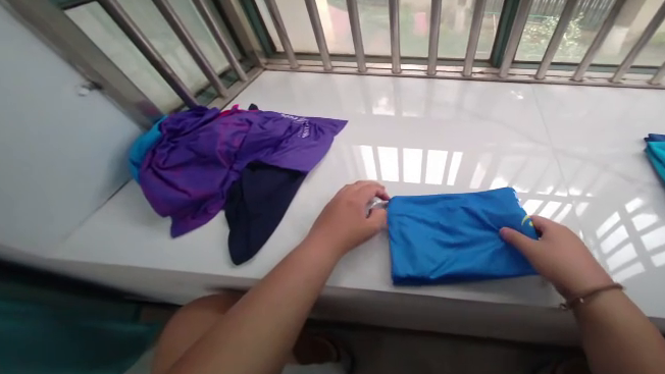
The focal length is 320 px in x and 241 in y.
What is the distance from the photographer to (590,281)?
32.6 centimetres

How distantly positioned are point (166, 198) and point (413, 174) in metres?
1.082

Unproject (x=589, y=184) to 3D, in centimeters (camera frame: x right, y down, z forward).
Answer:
(91.3, 1.2, 99.3)

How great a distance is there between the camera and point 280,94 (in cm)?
105.1

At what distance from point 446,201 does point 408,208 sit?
2.61 inches

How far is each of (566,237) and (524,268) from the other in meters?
0.088

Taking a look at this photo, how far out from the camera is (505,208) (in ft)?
1.533

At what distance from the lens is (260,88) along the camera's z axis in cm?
105.2

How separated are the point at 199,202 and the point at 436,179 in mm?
1059

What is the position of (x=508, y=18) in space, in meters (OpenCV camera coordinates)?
(0.411, -0.526, 0.592)

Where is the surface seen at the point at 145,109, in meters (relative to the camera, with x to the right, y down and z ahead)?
(-0.340, -0.199, 0.664)

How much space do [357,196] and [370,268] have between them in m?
0.136

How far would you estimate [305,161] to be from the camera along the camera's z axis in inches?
25.68

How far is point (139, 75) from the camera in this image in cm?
126.9

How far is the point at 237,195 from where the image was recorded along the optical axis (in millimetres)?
625

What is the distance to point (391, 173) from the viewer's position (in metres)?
1.509

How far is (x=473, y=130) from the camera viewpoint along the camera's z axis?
1027mm
